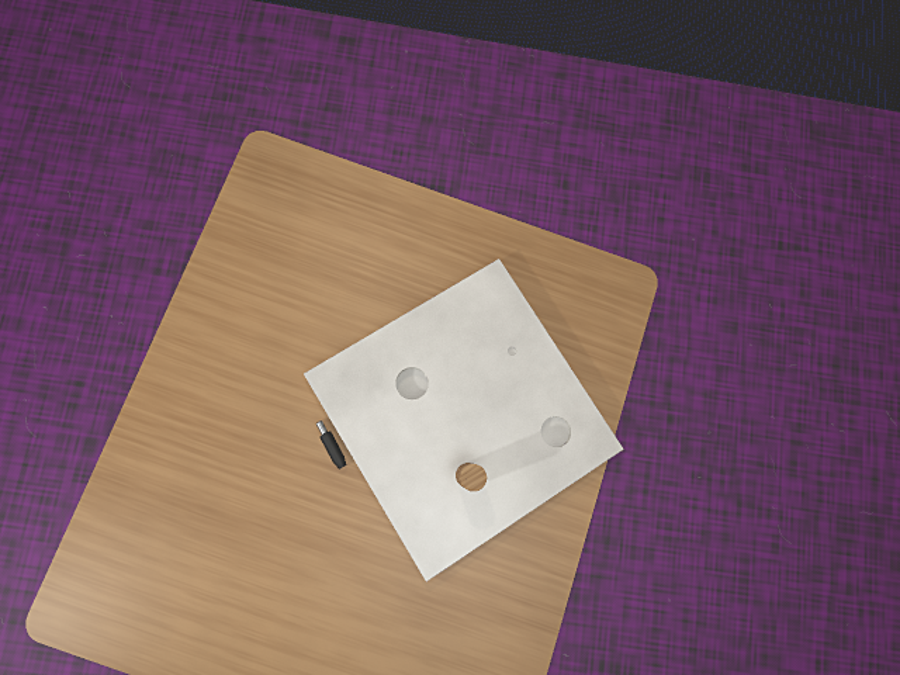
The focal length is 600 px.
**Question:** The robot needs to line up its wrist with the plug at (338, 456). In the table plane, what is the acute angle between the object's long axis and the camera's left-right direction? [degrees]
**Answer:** 60°.

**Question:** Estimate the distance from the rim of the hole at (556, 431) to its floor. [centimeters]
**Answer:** 0.6 centimetres.

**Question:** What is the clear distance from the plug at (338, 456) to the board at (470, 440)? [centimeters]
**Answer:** 0.5 centimetres.

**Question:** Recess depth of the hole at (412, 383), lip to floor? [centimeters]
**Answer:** 1.1 centimetres.

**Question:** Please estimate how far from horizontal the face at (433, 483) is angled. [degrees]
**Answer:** 0°.

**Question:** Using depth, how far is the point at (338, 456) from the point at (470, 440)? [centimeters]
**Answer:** 10.2 centimetres.

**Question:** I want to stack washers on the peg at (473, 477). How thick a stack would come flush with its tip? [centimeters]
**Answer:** 4.1 centimetres.

